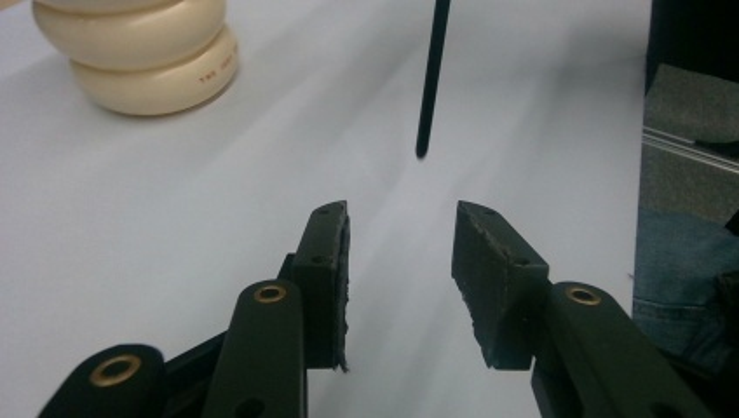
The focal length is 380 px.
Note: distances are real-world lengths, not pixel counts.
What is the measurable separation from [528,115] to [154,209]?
0.242 meters

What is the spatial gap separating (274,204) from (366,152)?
0.065 m

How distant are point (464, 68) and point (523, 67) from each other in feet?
0.156

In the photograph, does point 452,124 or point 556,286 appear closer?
point 556,286

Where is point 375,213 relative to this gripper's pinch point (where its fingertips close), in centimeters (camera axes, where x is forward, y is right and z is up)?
(9.4, -0.6, 0.5)

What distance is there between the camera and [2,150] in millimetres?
225

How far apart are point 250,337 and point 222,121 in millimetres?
216

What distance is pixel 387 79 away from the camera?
278 millimetres

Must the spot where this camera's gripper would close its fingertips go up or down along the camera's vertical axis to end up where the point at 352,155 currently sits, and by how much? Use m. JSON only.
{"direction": "up", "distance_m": 0.040}

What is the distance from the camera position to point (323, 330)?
0.254ft

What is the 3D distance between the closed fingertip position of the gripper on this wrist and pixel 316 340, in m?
0.045

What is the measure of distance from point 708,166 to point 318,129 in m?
1.256

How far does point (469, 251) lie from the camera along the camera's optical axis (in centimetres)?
9.4

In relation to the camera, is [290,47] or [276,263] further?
[290,47]

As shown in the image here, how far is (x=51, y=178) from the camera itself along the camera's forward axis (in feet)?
0.702

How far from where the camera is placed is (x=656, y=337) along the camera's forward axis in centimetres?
27.2

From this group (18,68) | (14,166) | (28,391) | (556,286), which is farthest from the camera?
(18,68)

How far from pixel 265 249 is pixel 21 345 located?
0.108 metres

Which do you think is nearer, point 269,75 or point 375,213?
point 375,213

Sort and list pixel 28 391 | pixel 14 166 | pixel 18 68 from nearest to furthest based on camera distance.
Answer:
1. pixel 28 391
2. pixel 14 166
3. pixel 18 68

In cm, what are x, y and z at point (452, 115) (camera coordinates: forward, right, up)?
(25.7, 5.6, 6.4)

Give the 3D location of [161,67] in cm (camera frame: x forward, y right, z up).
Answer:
(21.9, -12.2, 8.3)

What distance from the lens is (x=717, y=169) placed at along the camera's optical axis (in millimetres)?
1034

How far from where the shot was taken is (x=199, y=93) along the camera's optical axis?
23.9cm

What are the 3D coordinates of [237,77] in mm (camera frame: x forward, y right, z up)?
(273, -95, 95)

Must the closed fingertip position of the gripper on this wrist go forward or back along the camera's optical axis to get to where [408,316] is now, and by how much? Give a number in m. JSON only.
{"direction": "forward", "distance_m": 0.061}

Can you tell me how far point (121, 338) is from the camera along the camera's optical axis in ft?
0.539
